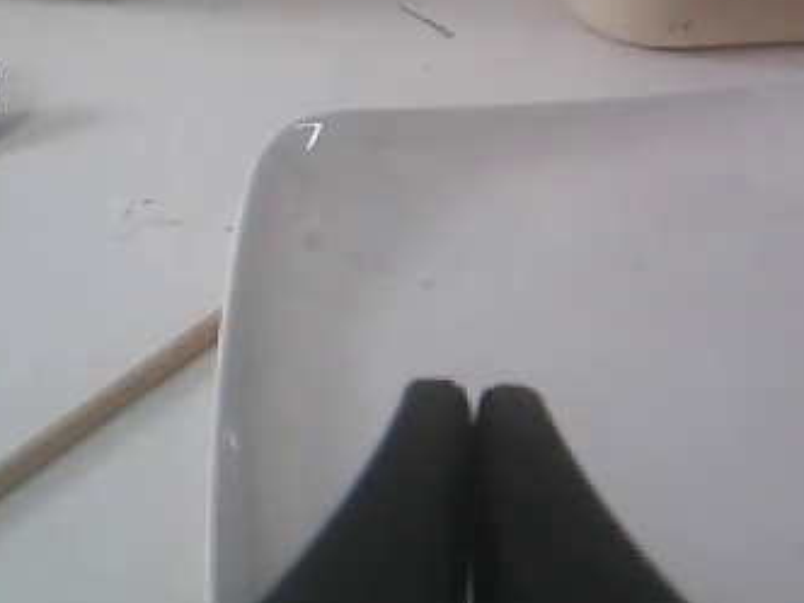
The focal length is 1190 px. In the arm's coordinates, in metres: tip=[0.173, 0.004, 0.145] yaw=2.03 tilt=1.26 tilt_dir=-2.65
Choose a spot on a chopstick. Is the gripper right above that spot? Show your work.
Chopstick: at (3, 478)
Spot straight below the gripper: below the picture
Error right in the picture ≈ -0.129 m
Error up in the picture ≈ 0.117 m
Picture right, in the arm's axes = (cos(yaw), sin(yaw)) = (cos(2.03), sin(2.03)) = (-0.443, 0.896)
Picture up, in the arm's axes = (-sin(yaw), cos(yaw)) = (-0.896, -0.443)
Move = error right × picture right + error up × picture up = -0.129 × (-0.443, 0.896) + 0.117 × (-0.896, -0.443) = (-0.048, -0.167) m
Target = tip + move = (0.173, 0.004) + (-0.048, -0.167) = (0.125, -0.163) m
Distance to move = √((-0.048)² + (-0.167)²) = 0.174 m
Lined up (within 0.02 m)? 0.174 ≥ 0.02, so no
